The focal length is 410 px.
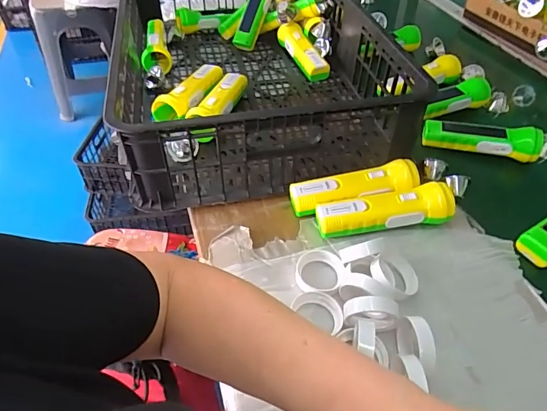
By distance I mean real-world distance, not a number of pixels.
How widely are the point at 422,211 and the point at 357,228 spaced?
0.253ft

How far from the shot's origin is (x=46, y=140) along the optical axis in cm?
186.0

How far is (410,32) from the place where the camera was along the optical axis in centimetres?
73.8

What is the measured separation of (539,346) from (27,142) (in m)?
2.08

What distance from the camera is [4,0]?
1486 mm

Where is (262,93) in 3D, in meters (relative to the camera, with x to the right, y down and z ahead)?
(-0.019, -0.193, 0.698)

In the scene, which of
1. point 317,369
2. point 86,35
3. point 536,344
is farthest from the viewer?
point 86,35

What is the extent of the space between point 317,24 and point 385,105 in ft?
1.06

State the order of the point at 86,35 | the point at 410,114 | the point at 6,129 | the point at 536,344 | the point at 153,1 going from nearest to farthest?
1. the point at 536,344
2. the point at 410,114
3. the point at 153,1
4. the point at 86,35
5. the point at 6,129

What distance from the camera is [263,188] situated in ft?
1.78

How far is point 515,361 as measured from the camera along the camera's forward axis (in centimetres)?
39.3

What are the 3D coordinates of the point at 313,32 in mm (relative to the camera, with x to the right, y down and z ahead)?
(71, -303, 713)

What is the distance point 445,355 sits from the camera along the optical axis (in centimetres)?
41.0

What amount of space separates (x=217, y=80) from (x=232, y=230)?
0.29m

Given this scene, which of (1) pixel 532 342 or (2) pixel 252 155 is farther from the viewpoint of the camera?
(2) pixel 252 155

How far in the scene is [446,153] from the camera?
1.992ft

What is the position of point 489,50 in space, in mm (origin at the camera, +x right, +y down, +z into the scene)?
(425, -305, 798)

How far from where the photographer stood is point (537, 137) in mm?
542

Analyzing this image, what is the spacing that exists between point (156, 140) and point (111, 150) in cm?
108.3

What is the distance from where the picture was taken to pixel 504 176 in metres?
0.59

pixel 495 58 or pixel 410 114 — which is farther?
pixel 495 58

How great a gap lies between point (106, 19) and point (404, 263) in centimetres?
131.0

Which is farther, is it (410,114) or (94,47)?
(94,47)
